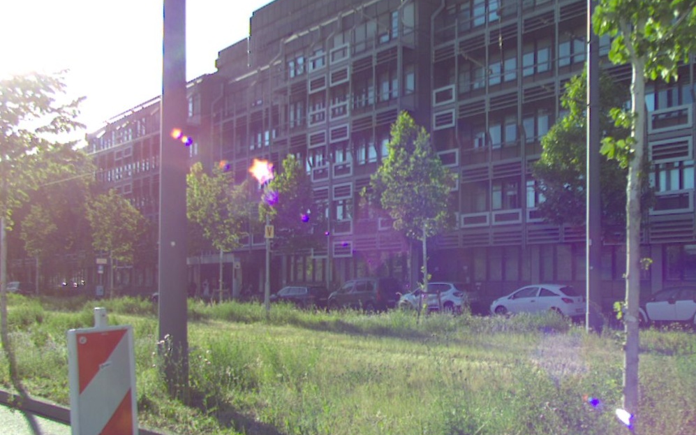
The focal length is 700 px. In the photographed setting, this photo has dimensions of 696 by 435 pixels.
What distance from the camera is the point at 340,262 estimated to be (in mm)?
50917

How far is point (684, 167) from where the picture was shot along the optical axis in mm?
34605

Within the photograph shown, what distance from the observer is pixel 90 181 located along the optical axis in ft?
268

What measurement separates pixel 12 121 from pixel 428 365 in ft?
28.0

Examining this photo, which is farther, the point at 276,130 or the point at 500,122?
the point at 276,130

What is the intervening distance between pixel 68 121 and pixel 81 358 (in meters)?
4.43

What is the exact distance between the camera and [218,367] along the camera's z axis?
893cm

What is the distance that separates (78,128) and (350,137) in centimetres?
3656

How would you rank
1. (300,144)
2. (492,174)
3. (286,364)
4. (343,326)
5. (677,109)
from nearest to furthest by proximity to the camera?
1. (286,364)
2. (343,326)
3. (677,109)
4. (492,174)
5. (300,144)

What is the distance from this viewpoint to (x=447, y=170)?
68.0ft

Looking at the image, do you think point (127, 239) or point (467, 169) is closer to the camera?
point (127, 239)

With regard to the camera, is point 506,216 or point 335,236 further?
point 335,236

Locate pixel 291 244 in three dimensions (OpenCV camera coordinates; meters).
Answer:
(-3.57, 1.71, 44.76)

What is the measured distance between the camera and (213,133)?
229ft

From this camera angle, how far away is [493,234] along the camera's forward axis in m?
42.0

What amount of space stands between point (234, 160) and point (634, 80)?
206 ft

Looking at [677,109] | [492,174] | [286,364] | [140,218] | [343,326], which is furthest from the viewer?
[140,218]

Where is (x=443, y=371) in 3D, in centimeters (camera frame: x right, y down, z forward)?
(136, 211, 968)

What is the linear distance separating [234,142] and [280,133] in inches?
391

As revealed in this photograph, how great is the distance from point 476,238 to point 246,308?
73.3 feet

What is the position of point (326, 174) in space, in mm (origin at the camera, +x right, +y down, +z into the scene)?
(-1494, -3025, 50915)

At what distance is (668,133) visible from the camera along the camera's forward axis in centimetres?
3398

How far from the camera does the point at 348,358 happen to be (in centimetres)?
1211
